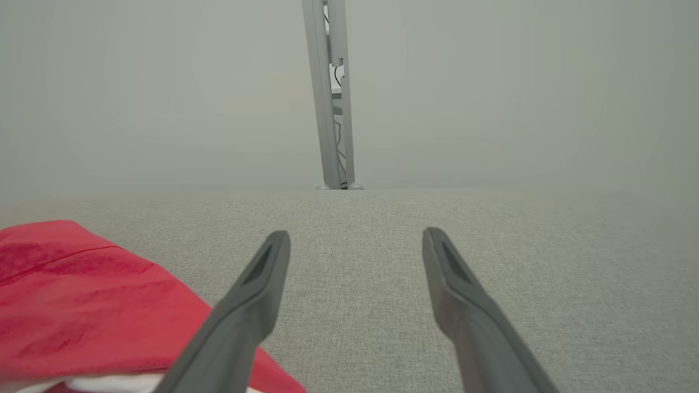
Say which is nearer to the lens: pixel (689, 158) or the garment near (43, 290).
the garment near (43, 290)
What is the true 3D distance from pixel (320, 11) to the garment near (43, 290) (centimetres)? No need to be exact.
approximately 55 centimetres
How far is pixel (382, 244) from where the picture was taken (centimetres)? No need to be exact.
approximately 31 centimetres
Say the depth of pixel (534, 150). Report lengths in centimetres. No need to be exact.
approximately 65 centimetres
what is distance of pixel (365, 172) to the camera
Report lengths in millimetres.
approximately 720 millimetres
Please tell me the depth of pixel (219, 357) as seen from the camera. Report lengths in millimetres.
approximately 66 millimetres
